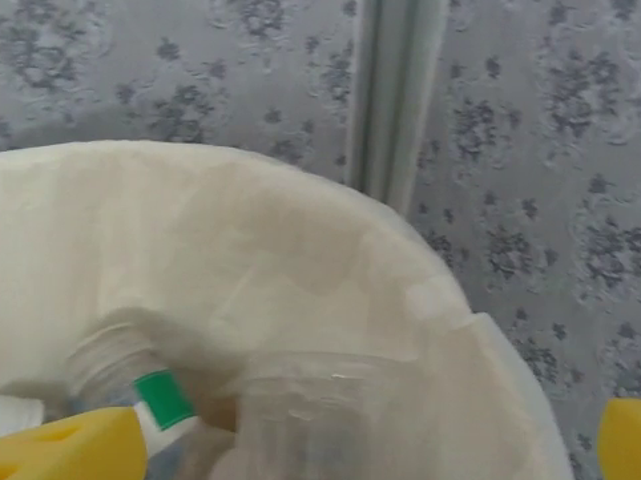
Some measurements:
Q: Which side of centre, right or left, is the only one the green-banded bottle @ <137, 391> is present in?
A: Left.
Q: In the camera's view, would moving the gripper a little to the right bring it sideways nearer to the green-banded bottle @ <137, 391>?
A: No.
